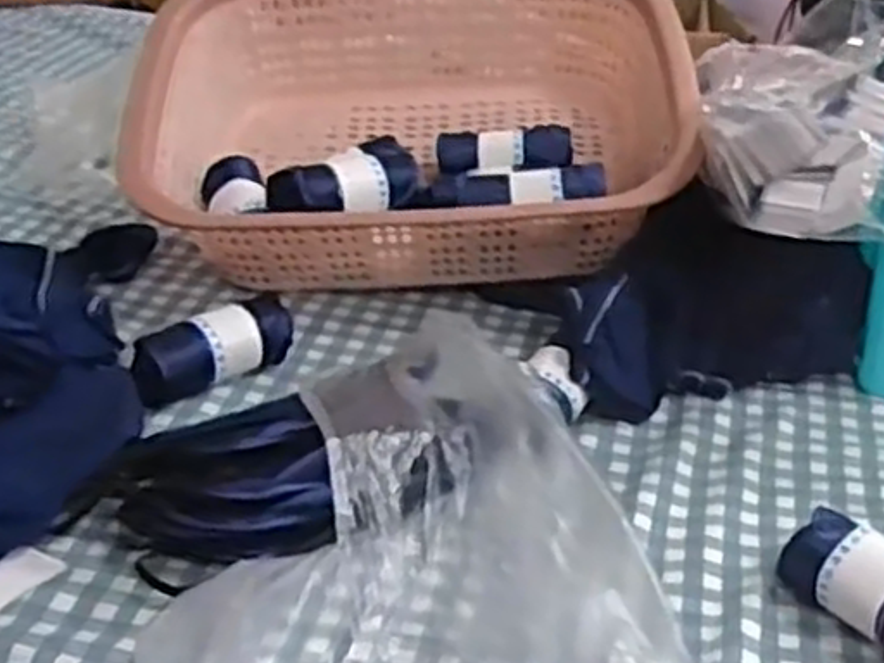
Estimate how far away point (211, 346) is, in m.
0.672
